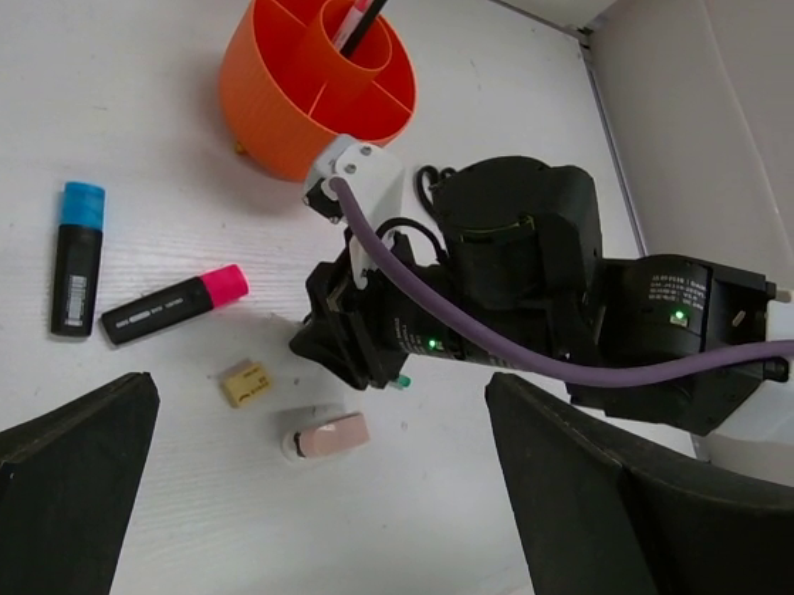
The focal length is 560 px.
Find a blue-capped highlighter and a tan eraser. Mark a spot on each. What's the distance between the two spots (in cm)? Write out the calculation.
Blue-capped highlighter: pixel (78, 247), depth ≈ 36.0 cm
Tan eraser: pixel (344, 435), depth ≈ 40.7 cm
Difference in the image plane ≈ 21.7 cm
Depth difference = 40.7 - 36.0 = 4.7 cm
Distance = √(difference in the image plane² + depth difference²) = √(21.7² + 4.7²) = 22.2 cm
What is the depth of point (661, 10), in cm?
80.3
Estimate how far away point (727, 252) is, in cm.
74.2
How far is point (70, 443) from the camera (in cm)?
10.3
